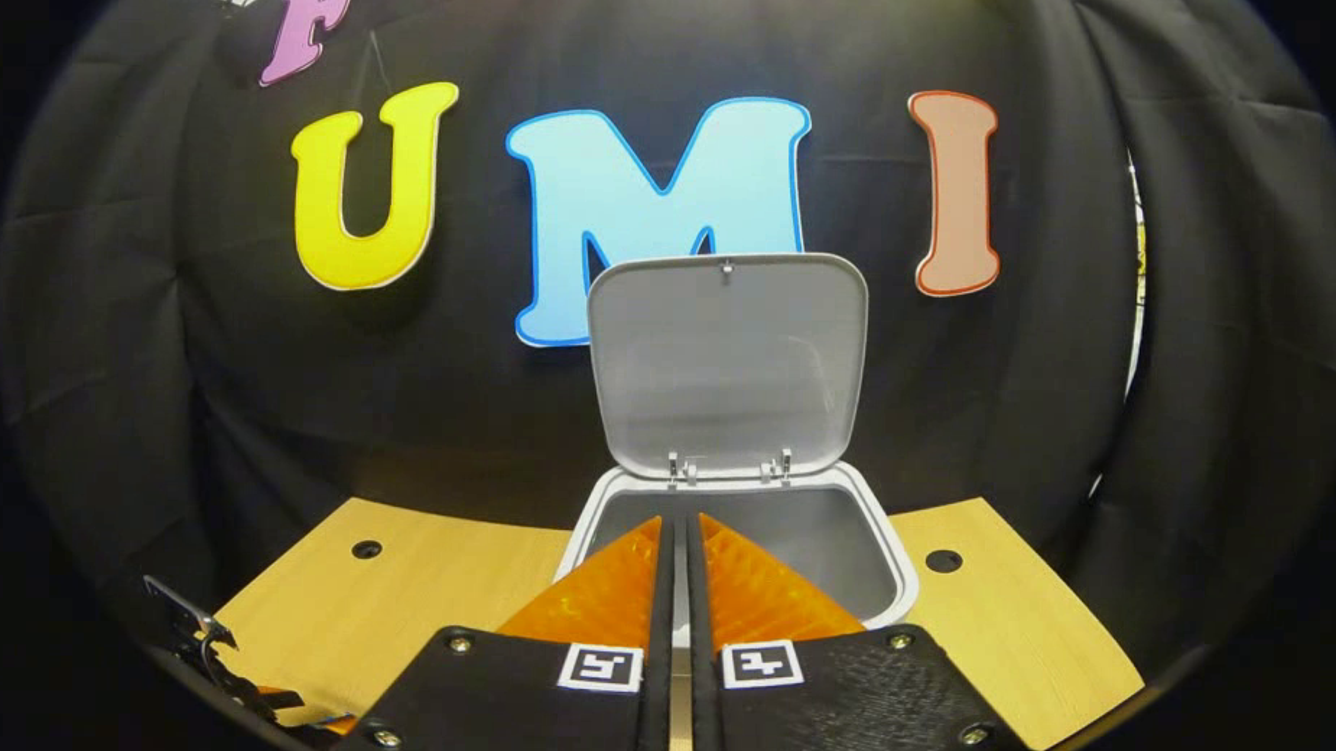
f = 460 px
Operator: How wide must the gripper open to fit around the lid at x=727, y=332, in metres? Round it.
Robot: It measures about 0.19 m.
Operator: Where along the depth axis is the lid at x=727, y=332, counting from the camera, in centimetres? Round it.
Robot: Roughly 31 cm.
